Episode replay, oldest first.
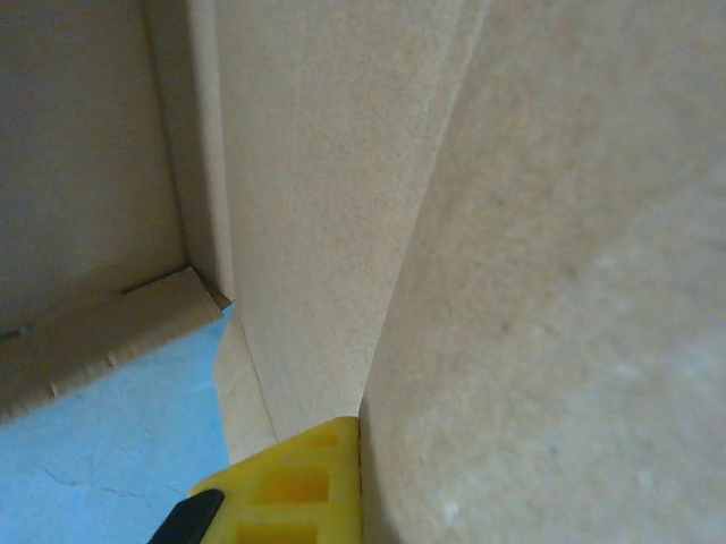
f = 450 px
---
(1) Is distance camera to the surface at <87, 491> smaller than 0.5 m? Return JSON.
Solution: {"estimate": true}
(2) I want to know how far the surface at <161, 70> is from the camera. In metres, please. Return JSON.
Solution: {"estimate_m": 0.223}
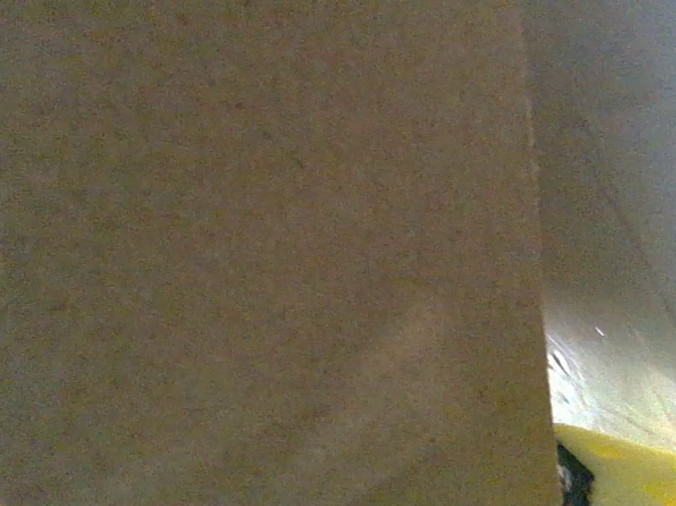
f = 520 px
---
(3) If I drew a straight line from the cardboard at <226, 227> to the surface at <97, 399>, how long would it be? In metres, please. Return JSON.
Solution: {"estimate_m": 0.020}
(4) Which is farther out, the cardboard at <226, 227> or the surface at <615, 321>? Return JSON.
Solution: {"estimate": "surface at <615, 321>"}
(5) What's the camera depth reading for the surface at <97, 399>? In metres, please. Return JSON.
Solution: {"estimate_m": 0.049}
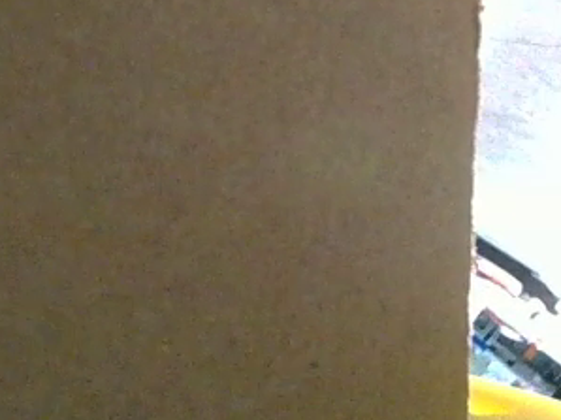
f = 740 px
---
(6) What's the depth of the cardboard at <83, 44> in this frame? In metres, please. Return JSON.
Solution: {"estimate_m": 0.045}
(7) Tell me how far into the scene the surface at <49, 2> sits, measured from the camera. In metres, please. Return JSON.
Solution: {"estimate_m": 0.043}
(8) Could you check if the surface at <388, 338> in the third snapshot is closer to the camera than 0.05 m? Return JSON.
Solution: {"estimate": false}
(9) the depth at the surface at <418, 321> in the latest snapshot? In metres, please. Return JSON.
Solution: {"estimate_m": 0.064}
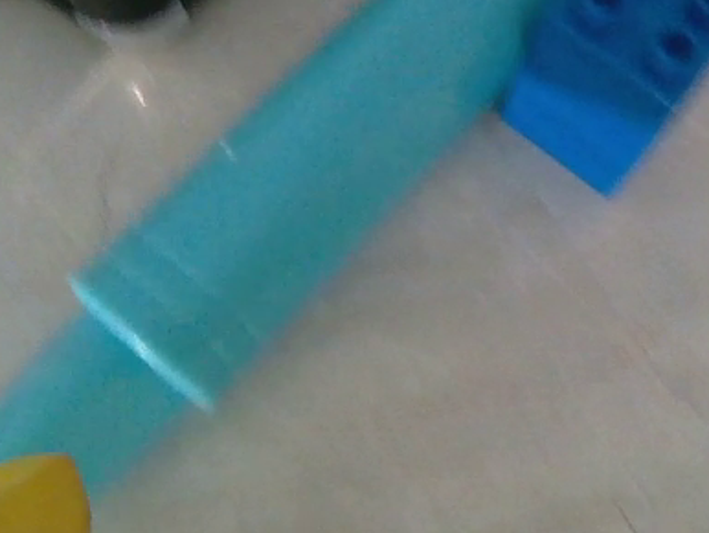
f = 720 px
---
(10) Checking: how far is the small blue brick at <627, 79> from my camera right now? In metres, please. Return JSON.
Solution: {"estimate_m": 0.128}
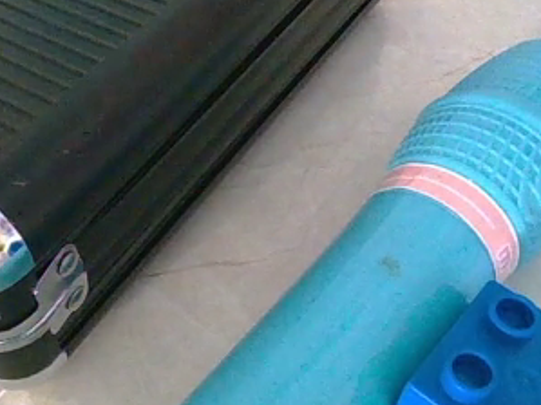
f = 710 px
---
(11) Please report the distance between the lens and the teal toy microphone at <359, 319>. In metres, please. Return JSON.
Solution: {"estimate_m": 0.148}
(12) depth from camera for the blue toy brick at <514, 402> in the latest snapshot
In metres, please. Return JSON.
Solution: {"estimate_m": 0.136}
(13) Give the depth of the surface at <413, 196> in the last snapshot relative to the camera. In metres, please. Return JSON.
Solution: {"estimate_m": 0.166}
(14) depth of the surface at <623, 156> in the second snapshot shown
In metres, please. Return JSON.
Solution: {"estimate_m": 0.070}
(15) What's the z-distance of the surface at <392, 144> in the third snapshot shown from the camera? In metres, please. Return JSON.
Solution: {"estimate_m": 0.058}
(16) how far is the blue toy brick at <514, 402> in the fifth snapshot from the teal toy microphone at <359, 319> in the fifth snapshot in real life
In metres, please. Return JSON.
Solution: {"estimate_m": 0.032}
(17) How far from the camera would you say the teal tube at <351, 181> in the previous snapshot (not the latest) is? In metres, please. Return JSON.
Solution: {"estimate_m": 0.129}
